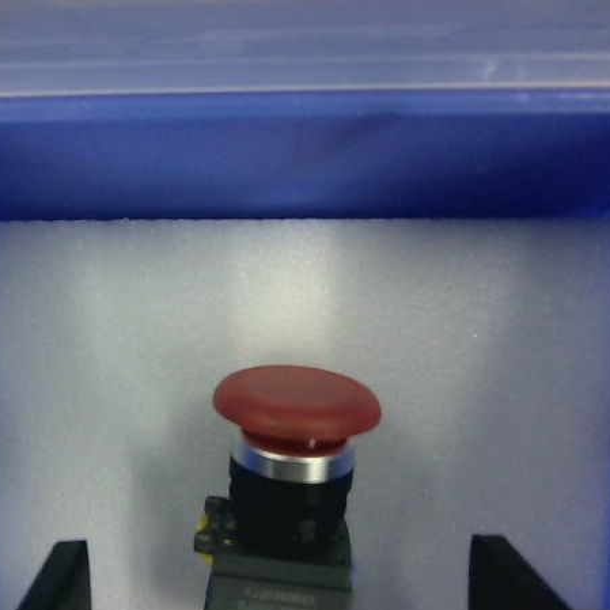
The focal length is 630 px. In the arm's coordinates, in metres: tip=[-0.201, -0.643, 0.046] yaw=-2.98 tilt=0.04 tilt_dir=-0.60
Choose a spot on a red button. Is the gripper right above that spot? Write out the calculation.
Red button: pixel (295, 406)
Spot straight below the gripper: (276, 553)
Error right in the image ~ 0.005 m
Error up in the image ~ 0.041 m
Image right, in the arm's axes = (cos(yaw), sin(yaw)) = (cos(-2.98), sin(-2.98)) = (-0.987, -0.161)
Image up, in the arm's axes = (-sin(yaw), cos(yaw)) = (0.161, -0.987)
Move = error right * image right + error up * image up = 0.005 * (-0.987, -0.161) + 0.041 * (0.161, -0.987) = (0.002, -0.041) m
Goal = tip + move = (-0.201, -0.643) + (0.002, -0.041) = (-0.199, -0.684) m
Length of the move = sqrt(0.002**2 + (-0.041)**2) = 0.041 m
Lined up (within 0.02 m)? 0.041 >= 0.02, so no
